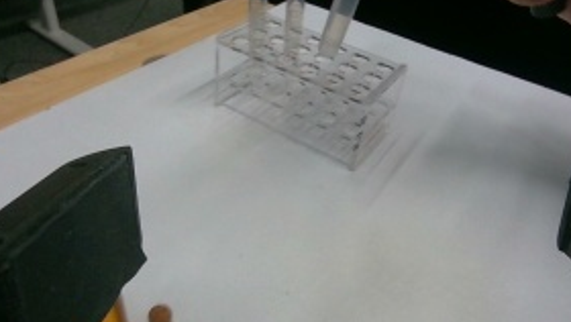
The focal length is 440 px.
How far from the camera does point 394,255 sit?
0.315 meters

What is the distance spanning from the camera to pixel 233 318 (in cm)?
27.0

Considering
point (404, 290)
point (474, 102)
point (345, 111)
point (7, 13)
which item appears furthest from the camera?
point (7, 13)

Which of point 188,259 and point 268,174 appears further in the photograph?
point 268,174

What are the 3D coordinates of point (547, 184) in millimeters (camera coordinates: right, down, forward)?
(238, 21, 390)

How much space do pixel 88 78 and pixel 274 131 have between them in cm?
22.7

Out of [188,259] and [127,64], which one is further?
[127,64]

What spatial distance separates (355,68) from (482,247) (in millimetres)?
179

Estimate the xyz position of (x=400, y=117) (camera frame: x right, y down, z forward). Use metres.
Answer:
(0.119, -0.045, 0.451)

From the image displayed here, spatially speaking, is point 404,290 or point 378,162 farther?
point 378,162

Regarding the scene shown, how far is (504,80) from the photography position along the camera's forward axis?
0.532m

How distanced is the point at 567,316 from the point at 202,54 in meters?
0.429

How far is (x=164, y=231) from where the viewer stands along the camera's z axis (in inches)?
12.44

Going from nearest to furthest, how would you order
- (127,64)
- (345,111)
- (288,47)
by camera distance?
(345,111)
(288,47)
(127,64)

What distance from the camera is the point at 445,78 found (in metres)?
0.522

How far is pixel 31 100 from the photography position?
449 millimetres

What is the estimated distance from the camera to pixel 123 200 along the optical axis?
3.31 inches

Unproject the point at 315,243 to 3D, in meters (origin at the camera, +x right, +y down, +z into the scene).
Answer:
(0.022, 0.059, 0.318)

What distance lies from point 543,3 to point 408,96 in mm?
204

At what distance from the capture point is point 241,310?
0.899 ft

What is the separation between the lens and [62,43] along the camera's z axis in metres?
1.675

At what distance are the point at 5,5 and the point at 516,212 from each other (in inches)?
87.42

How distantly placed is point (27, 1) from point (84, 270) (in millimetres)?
2315
